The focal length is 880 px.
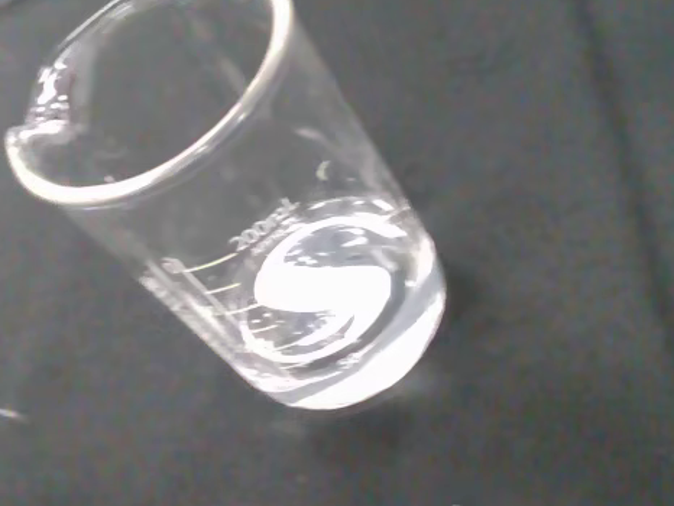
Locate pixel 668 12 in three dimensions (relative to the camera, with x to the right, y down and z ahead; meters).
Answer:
(0.103, -0.075, 0.277)

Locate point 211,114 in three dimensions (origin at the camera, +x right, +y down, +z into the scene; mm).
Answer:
(-31, -35, 222)

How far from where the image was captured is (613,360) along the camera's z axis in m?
0.215

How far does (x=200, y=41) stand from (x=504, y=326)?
0.106 metres

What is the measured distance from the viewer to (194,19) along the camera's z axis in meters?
0.208

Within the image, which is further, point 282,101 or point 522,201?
point 522,201

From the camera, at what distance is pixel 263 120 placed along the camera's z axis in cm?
17.5

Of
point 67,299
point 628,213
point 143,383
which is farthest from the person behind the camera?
point 67,299

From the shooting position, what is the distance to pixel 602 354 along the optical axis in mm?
217

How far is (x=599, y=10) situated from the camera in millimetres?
291

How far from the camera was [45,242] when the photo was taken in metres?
0.344

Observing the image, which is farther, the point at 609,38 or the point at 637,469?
the point at 609,38

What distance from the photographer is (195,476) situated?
9.74 inches

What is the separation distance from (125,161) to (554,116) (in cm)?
13.0

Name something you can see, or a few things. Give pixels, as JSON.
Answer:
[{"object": "spouted beaker", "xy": [235, 193]}]

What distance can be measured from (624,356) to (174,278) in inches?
4.30

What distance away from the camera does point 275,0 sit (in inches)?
7.43
